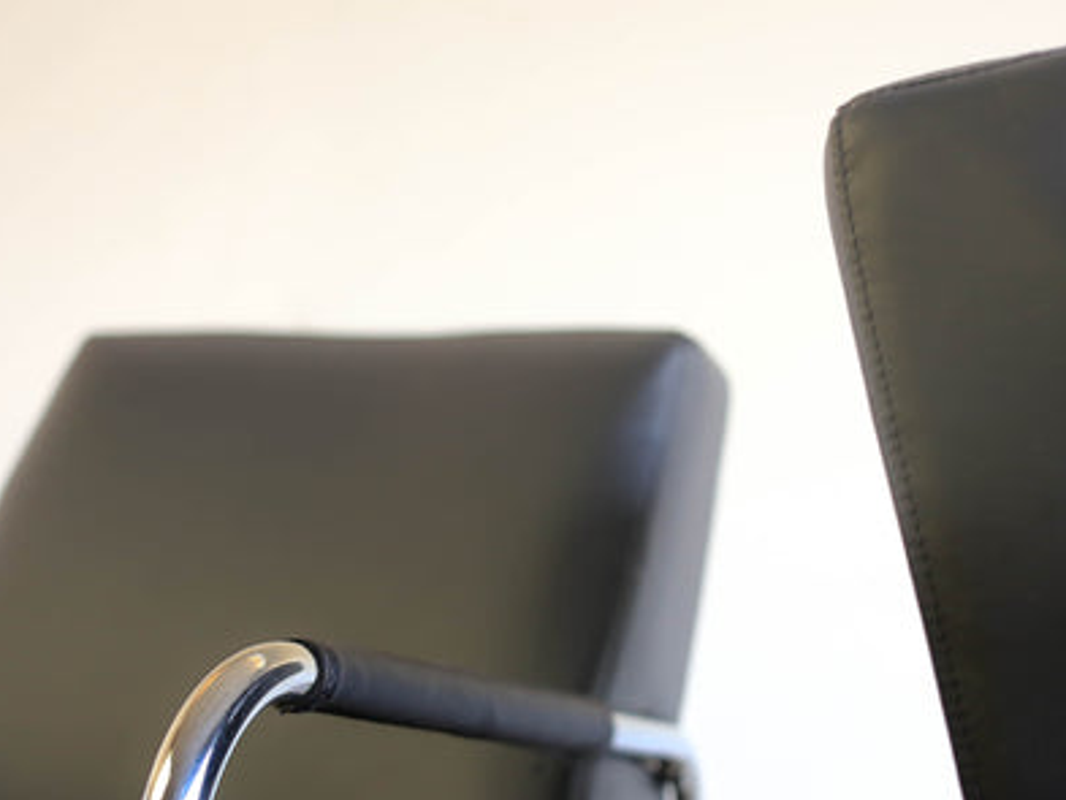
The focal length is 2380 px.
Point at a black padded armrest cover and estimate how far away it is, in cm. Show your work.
Location: (451, 701)
Opposite edges: (318, 679), (611, 730)
Apparent span = sqrt((611 - 318)^2 + (730 - 679)^2) = 297 px
Physical span: about 14.6 cm
Depth = focal length * physical span / apparent span = 2380 * 14.6 / 297 = 117.0 cm
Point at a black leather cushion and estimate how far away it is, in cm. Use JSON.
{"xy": [356, 562], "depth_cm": 153.6}
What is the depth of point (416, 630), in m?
1.488
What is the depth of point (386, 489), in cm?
156.0
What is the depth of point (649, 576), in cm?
145.9
